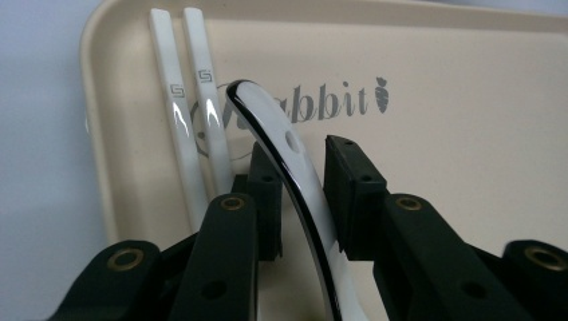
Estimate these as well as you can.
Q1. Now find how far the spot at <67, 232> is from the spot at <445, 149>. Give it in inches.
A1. 6.6 in

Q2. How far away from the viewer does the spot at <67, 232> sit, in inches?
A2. 3.5 in

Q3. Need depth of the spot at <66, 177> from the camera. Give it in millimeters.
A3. 91 mm

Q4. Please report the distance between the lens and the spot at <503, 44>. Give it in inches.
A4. 8.0 in

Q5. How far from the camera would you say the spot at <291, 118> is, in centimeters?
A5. 12.0 cm

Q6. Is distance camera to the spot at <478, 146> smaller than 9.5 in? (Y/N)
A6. Y

